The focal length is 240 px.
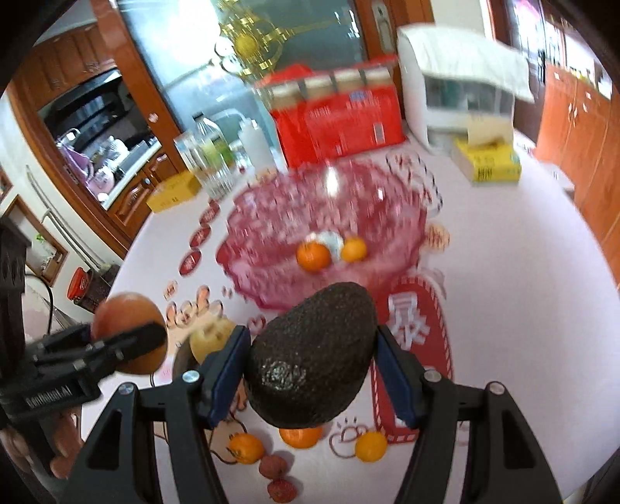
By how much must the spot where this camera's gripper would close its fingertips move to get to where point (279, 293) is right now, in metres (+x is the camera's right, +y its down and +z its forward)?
(-0.038, -0.005, 0.144)

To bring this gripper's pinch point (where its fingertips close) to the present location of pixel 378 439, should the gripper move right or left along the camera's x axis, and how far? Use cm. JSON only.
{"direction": "right", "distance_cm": 6.4}

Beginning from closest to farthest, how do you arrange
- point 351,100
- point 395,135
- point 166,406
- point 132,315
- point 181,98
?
point 166,406, point 132,315, point 351,100, point 395,135, point 181,98

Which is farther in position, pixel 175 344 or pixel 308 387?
pixel 175 344

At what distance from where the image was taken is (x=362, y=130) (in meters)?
0.442

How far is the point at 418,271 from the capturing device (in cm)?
29.7

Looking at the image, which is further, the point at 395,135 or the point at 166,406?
the point at 395,135

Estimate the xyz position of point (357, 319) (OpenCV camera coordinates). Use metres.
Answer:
(0.021, 0.024, 0.104)

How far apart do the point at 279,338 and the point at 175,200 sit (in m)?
0.656

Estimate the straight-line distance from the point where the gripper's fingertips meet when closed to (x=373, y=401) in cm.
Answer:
15.8

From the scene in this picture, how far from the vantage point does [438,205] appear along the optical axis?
35.2 cm

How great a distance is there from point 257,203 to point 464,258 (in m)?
0.330

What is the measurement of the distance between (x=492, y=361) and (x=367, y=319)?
22.7 centimetres

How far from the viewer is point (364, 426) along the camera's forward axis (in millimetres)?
207

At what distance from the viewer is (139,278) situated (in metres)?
0.452

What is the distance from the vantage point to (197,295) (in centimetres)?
37.3

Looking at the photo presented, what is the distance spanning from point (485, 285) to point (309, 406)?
11.51 inches

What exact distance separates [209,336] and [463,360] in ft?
0.978

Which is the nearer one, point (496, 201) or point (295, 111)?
point (496, 201)

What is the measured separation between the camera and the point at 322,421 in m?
0.093

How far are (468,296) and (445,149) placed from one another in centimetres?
35.5

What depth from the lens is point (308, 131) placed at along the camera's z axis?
43.0cm

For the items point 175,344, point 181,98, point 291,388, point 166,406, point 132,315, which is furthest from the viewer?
point 181,98

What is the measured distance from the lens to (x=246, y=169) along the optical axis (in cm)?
58.8

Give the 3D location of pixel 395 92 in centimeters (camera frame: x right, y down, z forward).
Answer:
(18.4, -37.6, 38.6)

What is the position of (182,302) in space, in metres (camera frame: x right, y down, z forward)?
(-0.228, 0.063, 0.373)

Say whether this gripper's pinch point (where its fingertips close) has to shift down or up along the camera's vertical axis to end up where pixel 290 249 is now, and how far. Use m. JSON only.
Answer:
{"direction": "up", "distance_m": 0.063}
